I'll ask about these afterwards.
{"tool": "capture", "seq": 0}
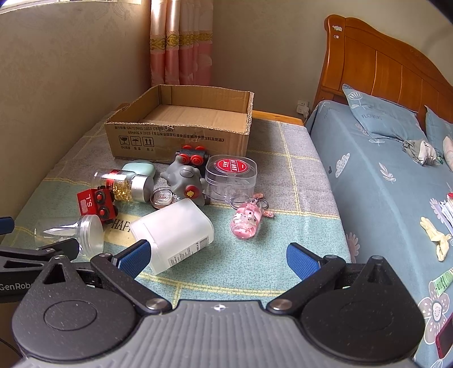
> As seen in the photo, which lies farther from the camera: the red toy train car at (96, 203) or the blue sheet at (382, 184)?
blue sheet
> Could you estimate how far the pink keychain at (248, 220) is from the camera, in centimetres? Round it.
26
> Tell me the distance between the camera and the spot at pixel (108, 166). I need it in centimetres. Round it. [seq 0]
35
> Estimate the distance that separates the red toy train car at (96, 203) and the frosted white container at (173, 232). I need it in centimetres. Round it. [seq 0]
12
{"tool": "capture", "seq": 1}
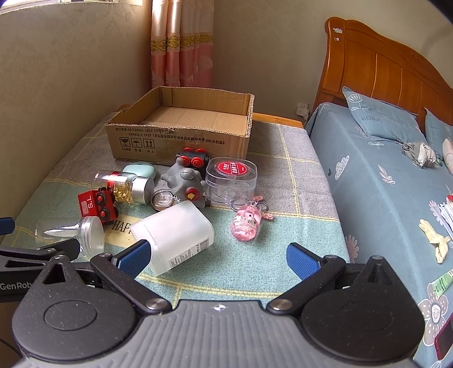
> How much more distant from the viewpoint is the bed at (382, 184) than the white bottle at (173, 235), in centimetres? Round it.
34
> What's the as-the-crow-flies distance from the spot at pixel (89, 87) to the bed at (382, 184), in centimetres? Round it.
95
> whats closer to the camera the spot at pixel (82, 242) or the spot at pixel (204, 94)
spot at pixel (82, 242)
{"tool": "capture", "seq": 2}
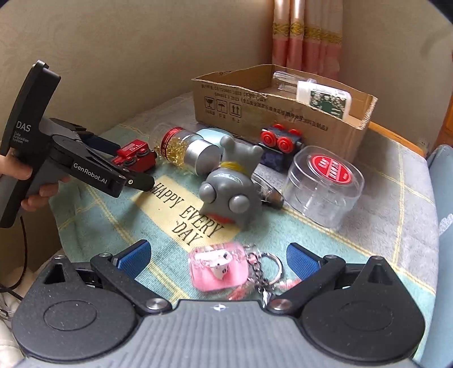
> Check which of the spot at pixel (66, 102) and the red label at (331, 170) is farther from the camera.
spot at pixel (66, 102)
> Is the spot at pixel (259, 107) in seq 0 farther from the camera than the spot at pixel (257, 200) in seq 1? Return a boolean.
true
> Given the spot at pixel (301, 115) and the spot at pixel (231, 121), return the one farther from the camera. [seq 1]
spot at pixel (301, 115)
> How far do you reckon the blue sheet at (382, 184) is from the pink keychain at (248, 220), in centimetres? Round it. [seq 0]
60
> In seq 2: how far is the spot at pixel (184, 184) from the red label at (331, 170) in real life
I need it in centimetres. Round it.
16
